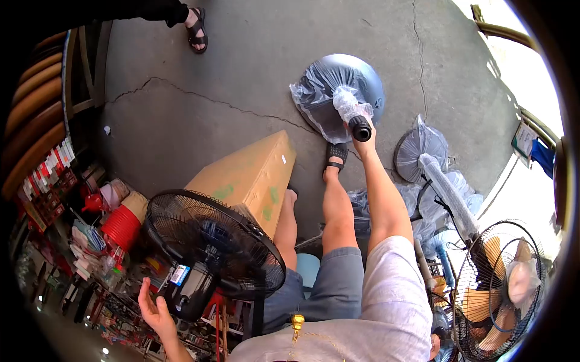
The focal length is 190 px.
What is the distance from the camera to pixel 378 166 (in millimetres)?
377

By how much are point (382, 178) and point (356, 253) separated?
0.263 metres

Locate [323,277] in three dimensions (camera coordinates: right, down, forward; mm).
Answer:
(116, 282, 497)

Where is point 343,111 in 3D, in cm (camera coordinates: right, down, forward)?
(16.4, -19.8, 47.0)

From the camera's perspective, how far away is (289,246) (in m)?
0.738

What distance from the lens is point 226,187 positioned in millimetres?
560

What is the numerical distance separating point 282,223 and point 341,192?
29.3cm

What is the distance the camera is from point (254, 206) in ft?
1.441

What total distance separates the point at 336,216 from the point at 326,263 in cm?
17.5

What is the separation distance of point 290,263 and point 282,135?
536mm

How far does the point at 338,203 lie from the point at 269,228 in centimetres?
32.3

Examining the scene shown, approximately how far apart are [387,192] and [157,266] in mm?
2766

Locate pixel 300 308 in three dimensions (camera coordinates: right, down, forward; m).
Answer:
(0.045, 0.371, 0.454)

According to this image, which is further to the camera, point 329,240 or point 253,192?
point 329,240

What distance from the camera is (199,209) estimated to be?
0.407 meters

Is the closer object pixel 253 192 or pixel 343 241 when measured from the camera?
pixel 253 192

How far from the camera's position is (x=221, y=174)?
0.688 metres

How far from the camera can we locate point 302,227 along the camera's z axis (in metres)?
1.272

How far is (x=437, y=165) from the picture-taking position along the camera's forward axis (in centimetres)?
64.8

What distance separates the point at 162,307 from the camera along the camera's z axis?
232 millimetres
